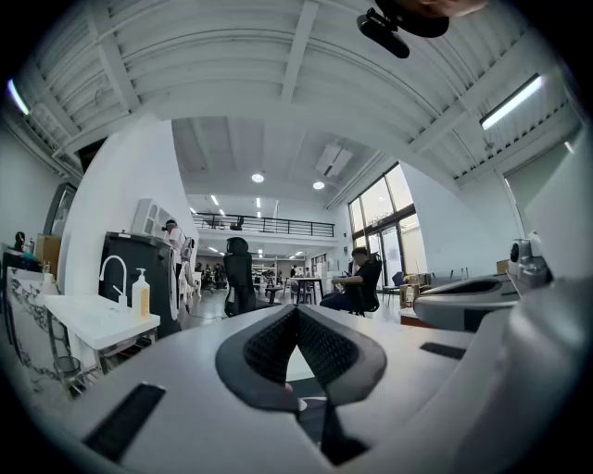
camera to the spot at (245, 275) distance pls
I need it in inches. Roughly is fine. 51 inches.
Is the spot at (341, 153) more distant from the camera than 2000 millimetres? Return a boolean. True
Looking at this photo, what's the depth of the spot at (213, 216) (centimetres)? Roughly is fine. 607 centimetres.
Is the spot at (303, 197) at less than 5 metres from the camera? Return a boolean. False
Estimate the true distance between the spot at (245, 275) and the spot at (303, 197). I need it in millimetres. 6097 millimetres.
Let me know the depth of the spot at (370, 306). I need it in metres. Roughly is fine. 1.56 metres.
